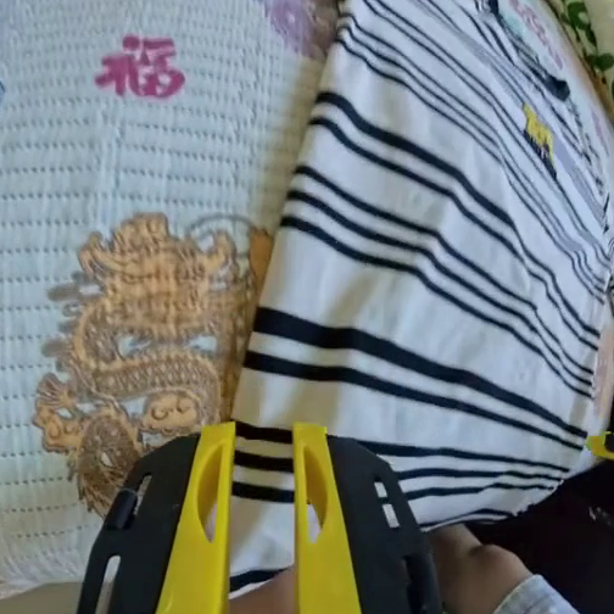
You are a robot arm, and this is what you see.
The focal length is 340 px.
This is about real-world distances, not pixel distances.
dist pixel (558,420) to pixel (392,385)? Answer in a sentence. Taking depth into account, pixel (558,420) and pixel (392,385) are 365 mm apart.
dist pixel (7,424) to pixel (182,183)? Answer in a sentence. Taking depth into account, pixel (7,424) and pixel (182,183) are 172 mm apart.
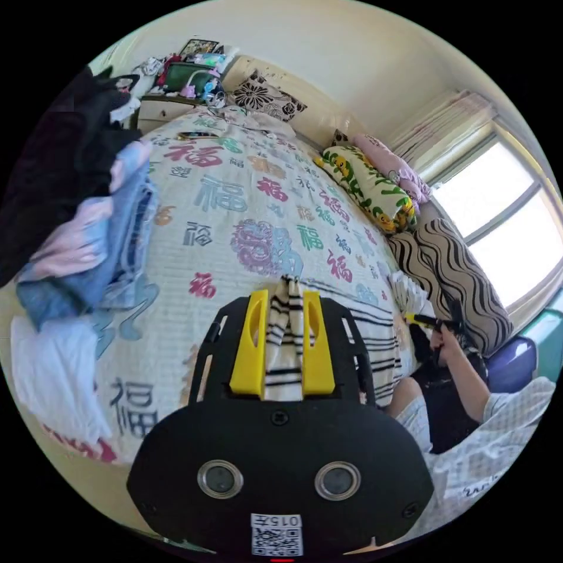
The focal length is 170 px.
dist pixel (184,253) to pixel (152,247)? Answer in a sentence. Taking depth into account, pixel (184,253) and pixel (152,247) are 75 mm apart.
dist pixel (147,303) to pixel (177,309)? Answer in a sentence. Taking depth into account, pixel (147,303) and pixel (177,309) are 62 mm apart.
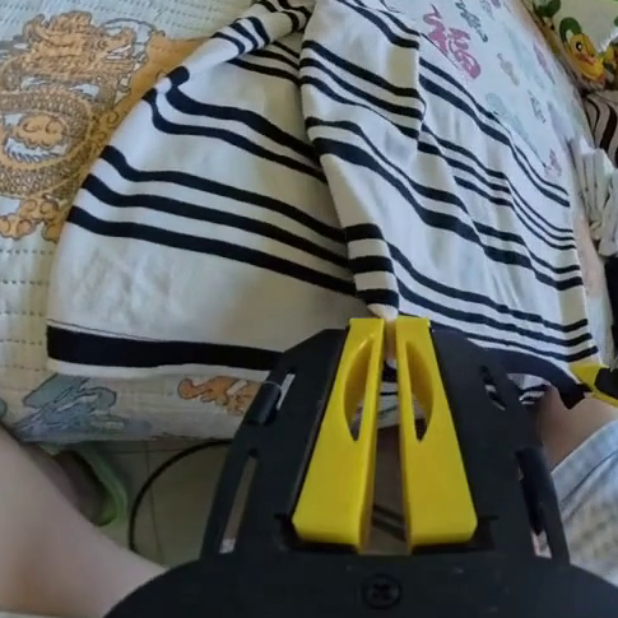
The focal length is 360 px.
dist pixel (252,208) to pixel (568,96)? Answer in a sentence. Taking depth into account, pixel (252,208) and pixel (568,96) are 1315 mm apart.
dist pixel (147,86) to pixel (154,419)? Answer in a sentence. Taking depth into account, pixel (147,86) and pixel (154,419) are 242 mm apart.
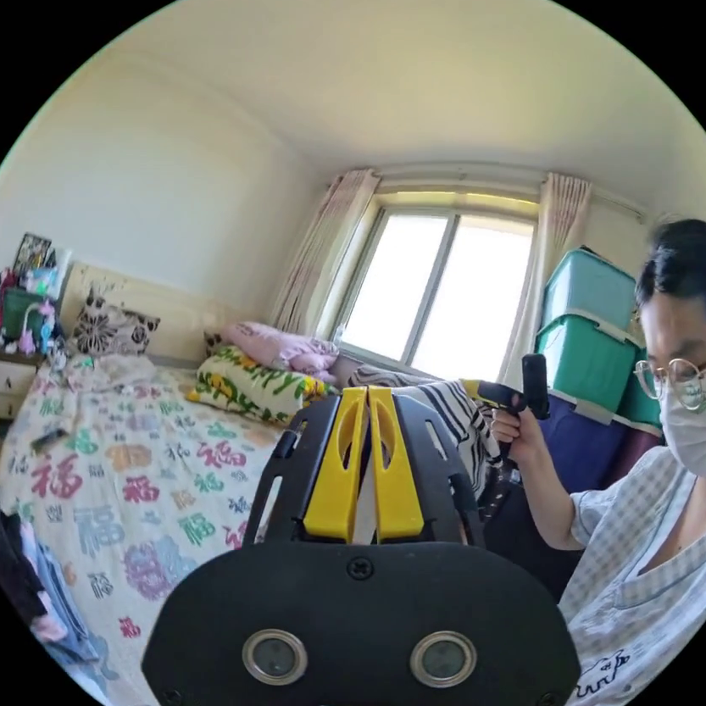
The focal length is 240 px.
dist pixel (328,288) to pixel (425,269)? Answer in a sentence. Taking depth into account, pixel (328,288) and pixel (425,269) are 1002 mm apart.
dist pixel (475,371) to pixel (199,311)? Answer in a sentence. Taking depth into account, pixel (475,371) and pixel (199,311) are 2727 mm apart.
